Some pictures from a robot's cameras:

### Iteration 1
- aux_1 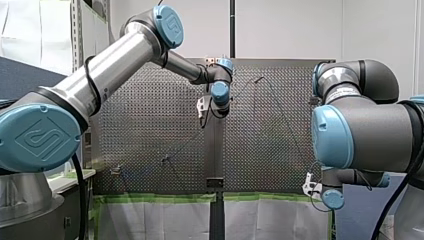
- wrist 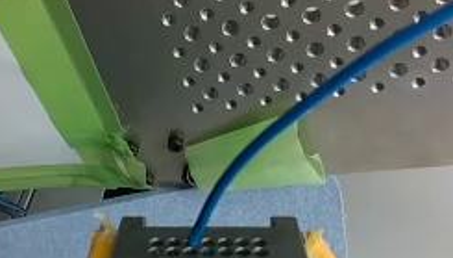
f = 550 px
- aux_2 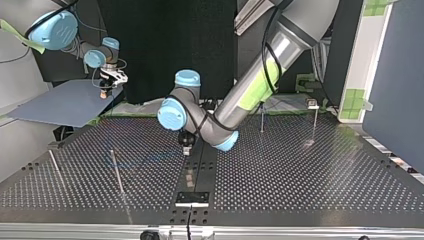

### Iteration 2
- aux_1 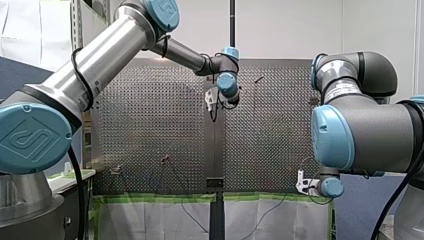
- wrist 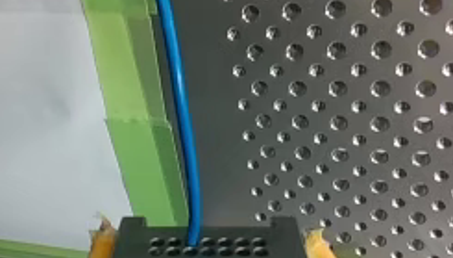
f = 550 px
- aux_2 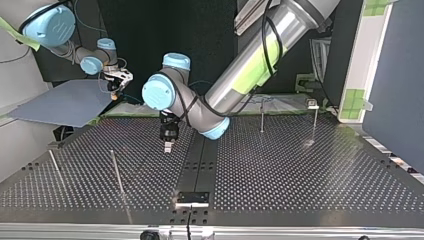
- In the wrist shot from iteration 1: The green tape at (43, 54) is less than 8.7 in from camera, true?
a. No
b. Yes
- a.
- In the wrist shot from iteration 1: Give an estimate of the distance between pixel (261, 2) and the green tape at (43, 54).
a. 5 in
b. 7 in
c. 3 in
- a.
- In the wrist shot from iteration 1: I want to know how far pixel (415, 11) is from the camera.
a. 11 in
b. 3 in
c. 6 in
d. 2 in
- a.
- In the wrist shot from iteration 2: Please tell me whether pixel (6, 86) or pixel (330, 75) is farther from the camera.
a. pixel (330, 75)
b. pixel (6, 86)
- b.
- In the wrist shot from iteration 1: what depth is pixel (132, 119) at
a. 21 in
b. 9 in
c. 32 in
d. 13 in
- d.
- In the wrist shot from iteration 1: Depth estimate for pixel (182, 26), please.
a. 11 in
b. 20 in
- a.
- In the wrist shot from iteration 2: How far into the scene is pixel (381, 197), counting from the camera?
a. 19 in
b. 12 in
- b.
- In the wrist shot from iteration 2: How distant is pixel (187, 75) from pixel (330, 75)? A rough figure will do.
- 3 in
